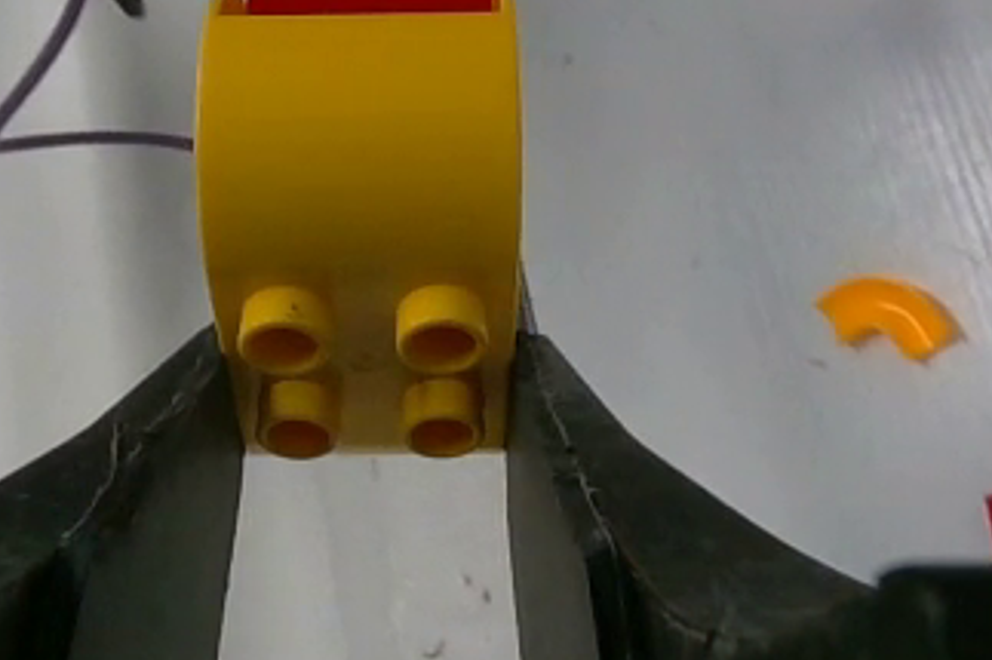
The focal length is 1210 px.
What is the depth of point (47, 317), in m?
0.776
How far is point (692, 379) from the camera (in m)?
0.425
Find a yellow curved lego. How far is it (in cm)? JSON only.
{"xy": [867, 305], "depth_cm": 37.7}
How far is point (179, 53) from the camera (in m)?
0.706
